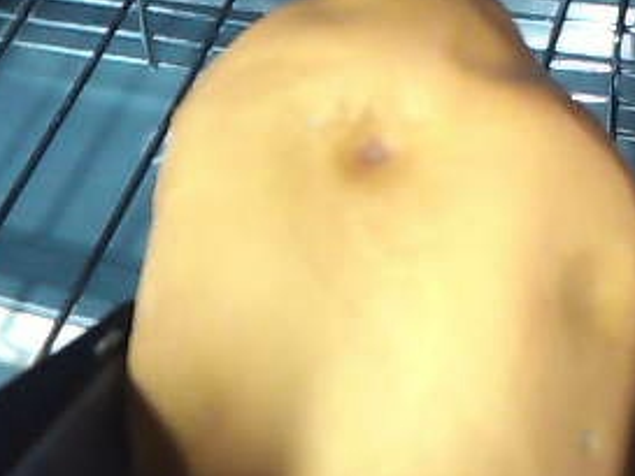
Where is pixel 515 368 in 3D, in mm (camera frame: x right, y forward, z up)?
(17, 92, -11)

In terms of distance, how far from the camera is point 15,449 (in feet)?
0.318

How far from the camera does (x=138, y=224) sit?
259 millimetres

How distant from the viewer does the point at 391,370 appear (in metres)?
0.092

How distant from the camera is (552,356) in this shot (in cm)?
9.4

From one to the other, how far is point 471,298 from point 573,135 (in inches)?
0.83

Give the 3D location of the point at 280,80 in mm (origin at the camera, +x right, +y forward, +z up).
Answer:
(-4, 103, 16)

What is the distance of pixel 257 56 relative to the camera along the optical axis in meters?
0.107

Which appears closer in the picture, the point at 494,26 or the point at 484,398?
the point at 484,398

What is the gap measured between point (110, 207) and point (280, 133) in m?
0.170

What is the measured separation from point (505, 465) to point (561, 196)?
25 millimetres

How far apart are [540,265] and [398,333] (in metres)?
0.015

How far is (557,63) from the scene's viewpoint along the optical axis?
263mm

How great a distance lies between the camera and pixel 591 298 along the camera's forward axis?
9.8 centimetres

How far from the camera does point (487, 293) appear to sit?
9.3cm

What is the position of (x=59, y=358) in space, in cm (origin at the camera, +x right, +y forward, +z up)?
(-2.7, 11.6, -1.3)

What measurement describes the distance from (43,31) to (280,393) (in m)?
0.231

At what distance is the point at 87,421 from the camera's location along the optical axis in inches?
4.29

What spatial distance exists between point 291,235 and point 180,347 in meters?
0.016
